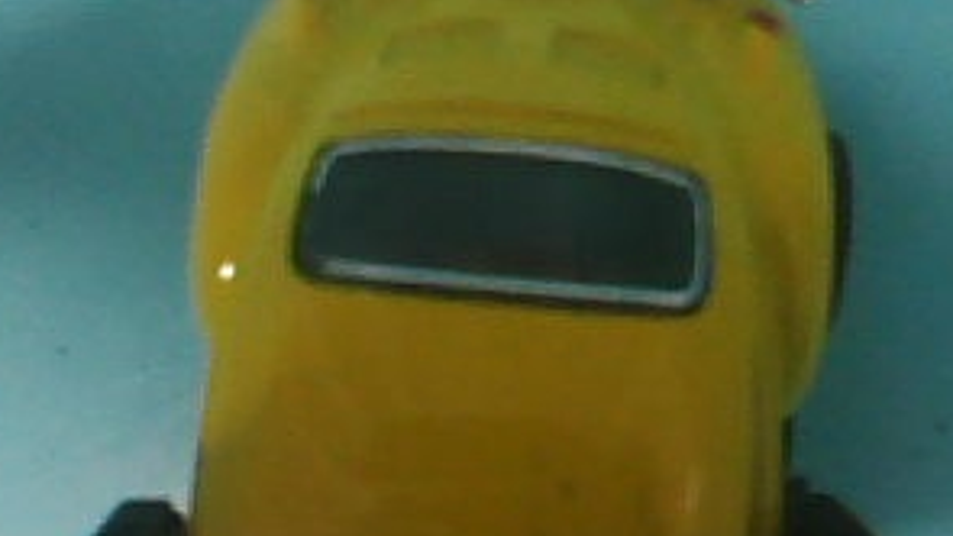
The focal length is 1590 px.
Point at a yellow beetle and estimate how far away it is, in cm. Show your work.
Position in the image: (521, 208)
Edge pixels: (199, 468), (779, 507)
Size in the image = √((779 − 199)² + (507 − 468)²) = 581 px
Physical size ≈ 3.6 cm
Distance = focal length × physical size / size in the image = 1590 × 3.6 / 581 = 9.9 cm
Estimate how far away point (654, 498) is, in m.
0.091
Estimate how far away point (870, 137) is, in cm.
13.1
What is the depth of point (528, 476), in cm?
9.1
